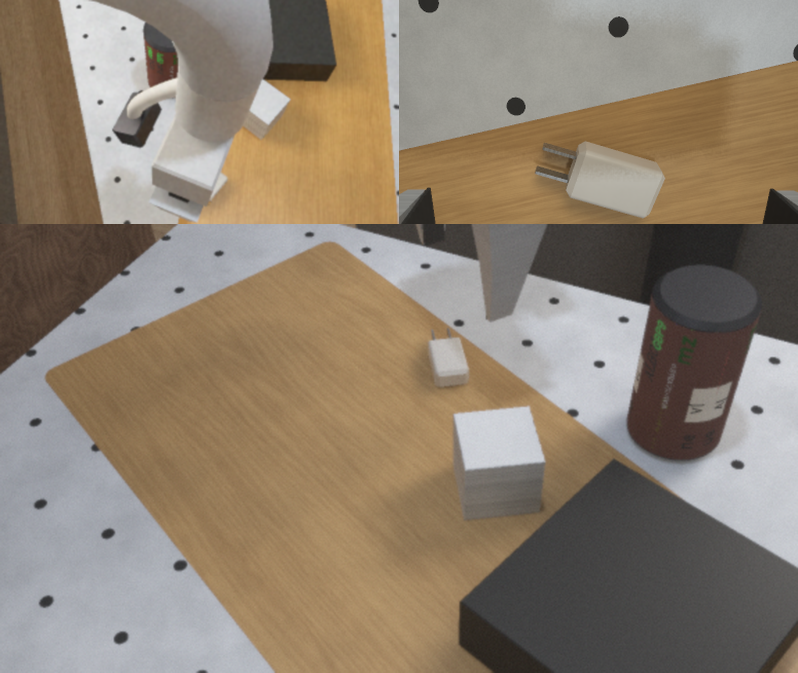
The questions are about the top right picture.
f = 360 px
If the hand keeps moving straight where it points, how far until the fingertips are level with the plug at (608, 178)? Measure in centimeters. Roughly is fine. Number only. 6
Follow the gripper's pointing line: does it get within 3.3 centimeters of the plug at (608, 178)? Yes
